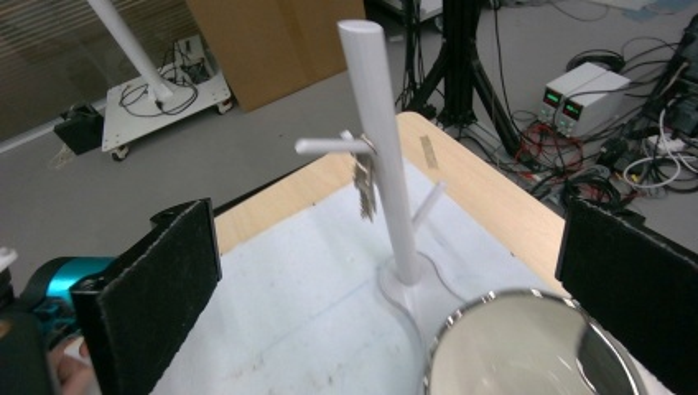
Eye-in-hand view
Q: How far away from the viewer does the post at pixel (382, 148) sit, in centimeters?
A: ~21.2 cm
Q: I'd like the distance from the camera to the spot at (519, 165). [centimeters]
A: ~123.2 cm
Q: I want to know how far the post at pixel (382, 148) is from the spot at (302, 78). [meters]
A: ~1.685 m
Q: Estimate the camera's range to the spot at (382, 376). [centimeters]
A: ~31.1 cm
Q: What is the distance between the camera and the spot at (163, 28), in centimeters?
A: ~196.3 cm
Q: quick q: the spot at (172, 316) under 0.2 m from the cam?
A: Yes
